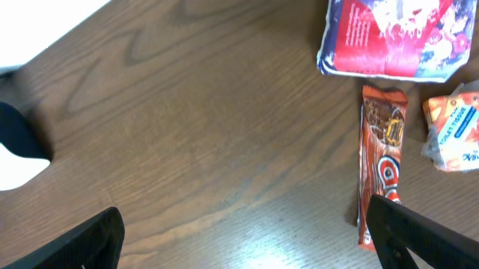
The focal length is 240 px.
### my fingertips and the orange packet at (453, 134), less than 45 centimetres apart?
Yes

### What's the approach distance from the fingertips to the red candy bar at (382, 164)?
Around 15.2 centimetres to go.

### Checking alignment with the red candy bar at (382, 164): does the arm go left or right?
Pretty sure it's right.

